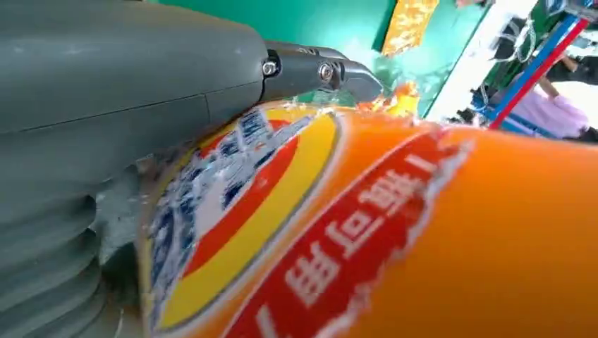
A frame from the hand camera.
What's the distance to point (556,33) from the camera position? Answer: Approximately 169.4 centimeters.
